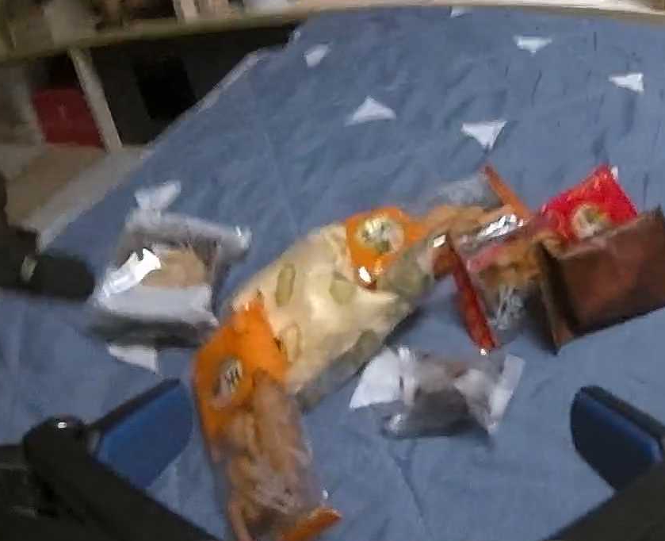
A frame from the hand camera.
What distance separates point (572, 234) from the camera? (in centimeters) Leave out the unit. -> 29.7
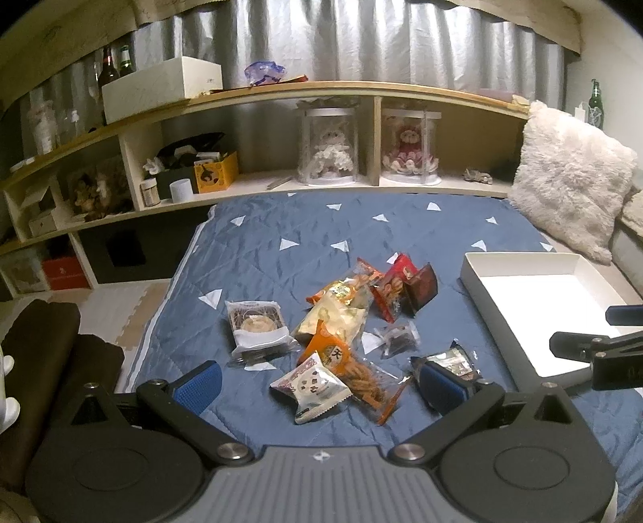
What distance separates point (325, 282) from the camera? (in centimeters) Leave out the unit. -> 47.0
